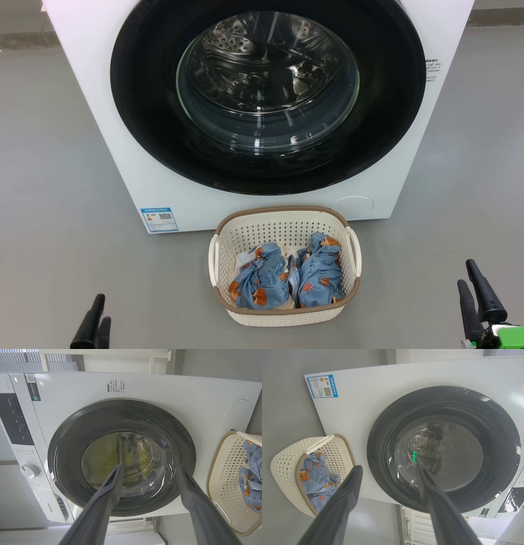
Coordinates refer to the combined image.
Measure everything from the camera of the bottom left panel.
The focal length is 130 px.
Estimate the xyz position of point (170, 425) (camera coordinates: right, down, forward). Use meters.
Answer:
(0.111, -0.061, 0.374)

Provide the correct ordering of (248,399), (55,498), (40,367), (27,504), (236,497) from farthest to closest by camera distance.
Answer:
(27,504) > (40,367) > (55,498) > (236,497) > (248,399)

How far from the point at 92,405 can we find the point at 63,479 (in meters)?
0.26

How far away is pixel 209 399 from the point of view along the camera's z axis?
15.54 inches

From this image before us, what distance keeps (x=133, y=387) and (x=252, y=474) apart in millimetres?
430

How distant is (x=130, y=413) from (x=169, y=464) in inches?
9.01

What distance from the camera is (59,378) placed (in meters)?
0.37

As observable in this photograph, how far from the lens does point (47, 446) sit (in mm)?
450

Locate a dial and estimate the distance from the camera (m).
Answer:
[29,470], 0.476 m

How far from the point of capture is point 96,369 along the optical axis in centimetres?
130.0

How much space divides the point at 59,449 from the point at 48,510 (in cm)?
36.2

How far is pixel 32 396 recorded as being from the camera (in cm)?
38.6

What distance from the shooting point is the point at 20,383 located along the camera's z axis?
37.3cm

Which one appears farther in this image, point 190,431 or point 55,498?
point 55,498

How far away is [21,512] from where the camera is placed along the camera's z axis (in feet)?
6.97

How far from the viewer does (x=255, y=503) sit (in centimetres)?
31.6

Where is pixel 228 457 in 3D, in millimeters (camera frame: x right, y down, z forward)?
(356, 39, 450)

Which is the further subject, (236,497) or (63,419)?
(236,497)
